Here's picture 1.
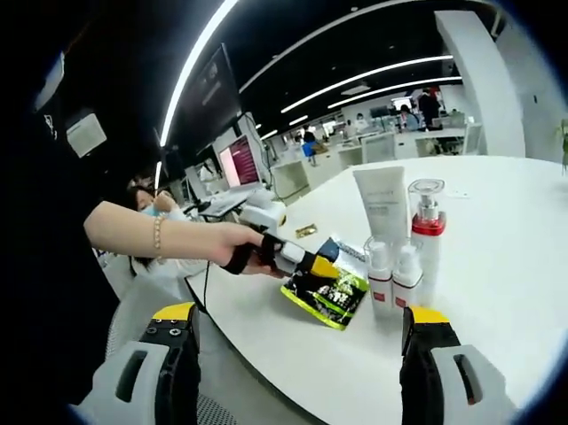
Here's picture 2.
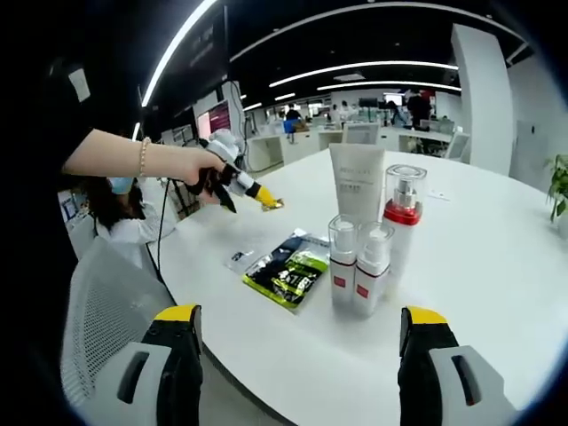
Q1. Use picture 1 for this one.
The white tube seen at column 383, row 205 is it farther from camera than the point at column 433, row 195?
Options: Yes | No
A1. Yes

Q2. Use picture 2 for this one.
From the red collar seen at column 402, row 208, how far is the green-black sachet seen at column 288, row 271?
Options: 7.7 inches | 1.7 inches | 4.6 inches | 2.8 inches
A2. 7.7 inches

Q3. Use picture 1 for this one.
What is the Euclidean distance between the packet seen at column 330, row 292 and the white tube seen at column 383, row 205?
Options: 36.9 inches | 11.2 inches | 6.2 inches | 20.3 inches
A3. 6.2 inches

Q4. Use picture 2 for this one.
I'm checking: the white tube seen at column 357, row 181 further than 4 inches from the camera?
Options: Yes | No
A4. Yes

